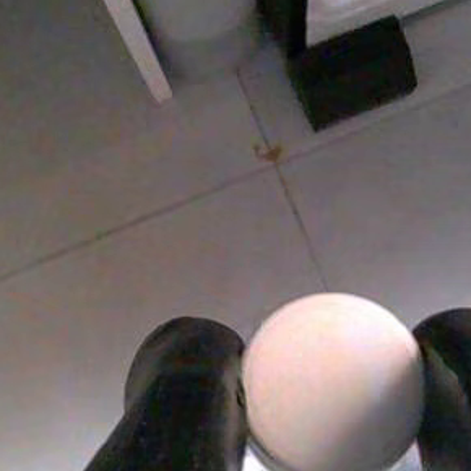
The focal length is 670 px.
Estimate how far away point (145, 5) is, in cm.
56.7
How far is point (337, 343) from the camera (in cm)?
9.3
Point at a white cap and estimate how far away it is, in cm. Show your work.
Position in the image: (332, 362)
Edges: (246, 390), (423, 390)
Size in the image = 423 - 246 = 177 px
True size ≈ 2.4 cm
Distance from the camera = focal length * true size / size in the image = 670 * 2.4 / 177 = 9.1 cm
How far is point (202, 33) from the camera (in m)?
0.623
